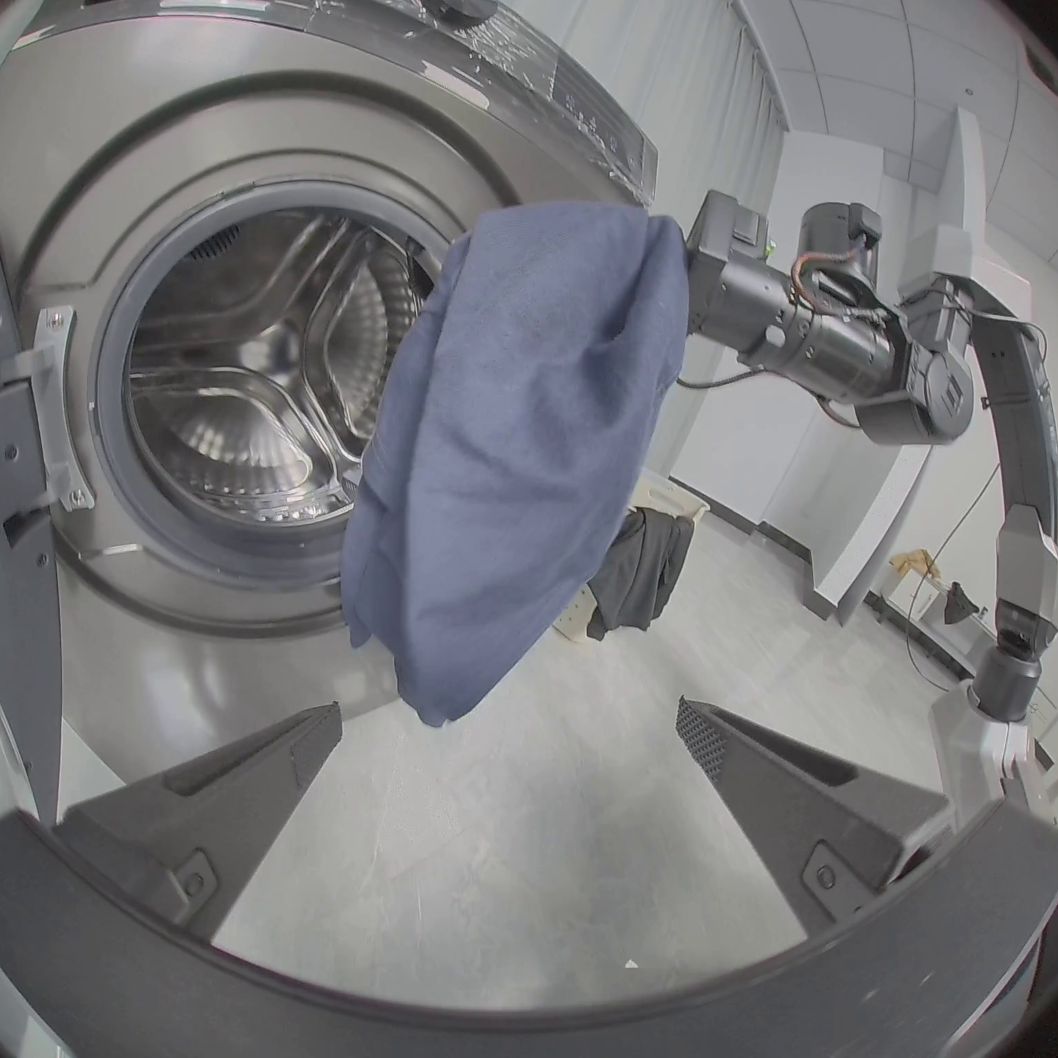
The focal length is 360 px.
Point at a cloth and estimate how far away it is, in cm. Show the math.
Pixel: (633, 585)
Edges: (609, 629), (667, 514)
Apparent size = √((667 - 609)² + (629 - 514)²) = 129 px
Real size ≈ 23.4 cm
Distance from the camera = focal length · real size / apparent size = 360 · 23.4 / 129 = 65.3 cm
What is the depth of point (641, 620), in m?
0.65
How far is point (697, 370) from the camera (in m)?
1.84
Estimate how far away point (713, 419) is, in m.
2.10
